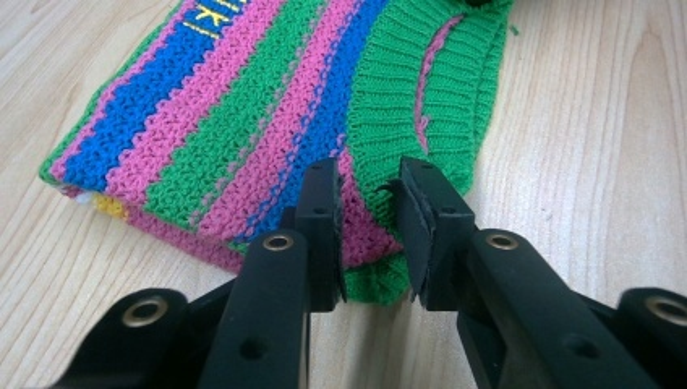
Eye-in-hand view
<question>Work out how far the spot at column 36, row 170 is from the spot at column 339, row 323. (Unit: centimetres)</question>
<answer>About 14 cm, straight-line.</answer>
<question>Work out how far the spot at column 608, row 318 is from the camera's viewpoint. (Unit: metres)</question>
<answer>Roughly 0.06 m from the viewpoint.</answer>
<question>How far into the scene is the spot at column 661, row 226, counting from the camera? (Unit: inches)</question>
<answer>Looks like 4 in.</answer>
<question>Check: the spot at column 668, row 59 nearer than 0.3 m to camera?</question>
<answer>Yes.</answer>
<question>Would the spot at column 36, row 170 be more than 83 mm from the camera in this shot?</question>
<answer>Yes.</answer>
